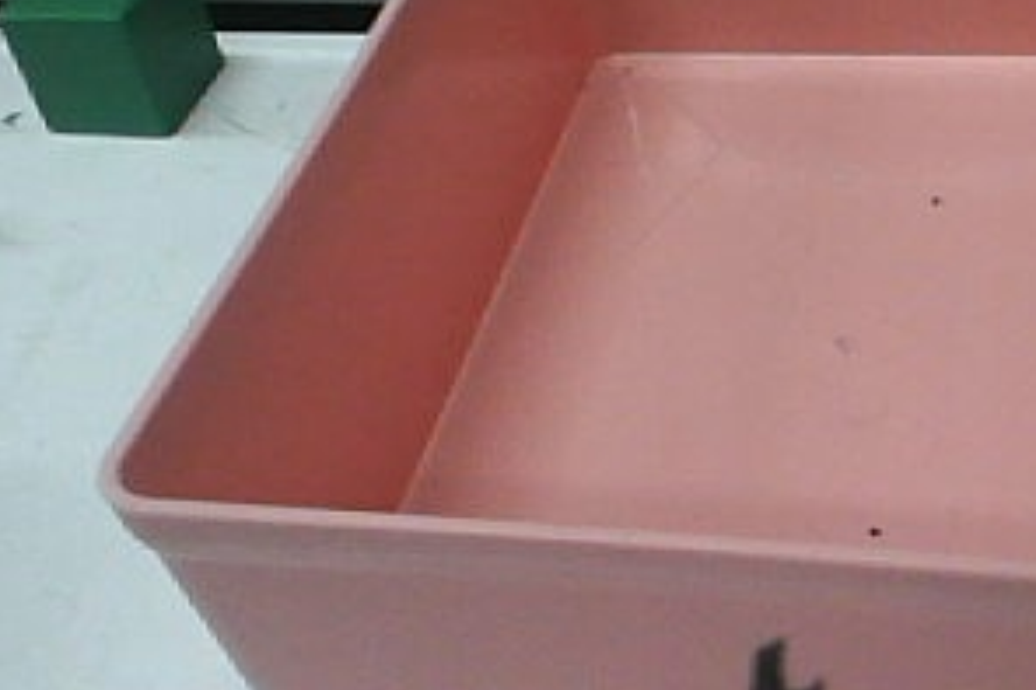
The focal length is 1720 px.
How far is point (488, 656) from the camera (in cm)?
34.8
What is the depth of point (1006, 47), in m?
0.578
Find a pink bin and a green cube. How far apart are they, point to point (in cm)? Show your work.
Pink bin: pixel (810, 229), depth ≈ 52.6 cm
Green cube: pixel (110, 36), depth ≈ 58.2 cm
Offset across the image ≈ 24.2 cm
Depth offset = 58.2 - 52.6 = 5.6 cm
Straight-line distance = sqrt(offset across the image^2 + depth offset^2) = sqrt(24.2^2 + 5.6^2) = 24.8 cm
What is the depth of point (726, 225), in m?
0.532
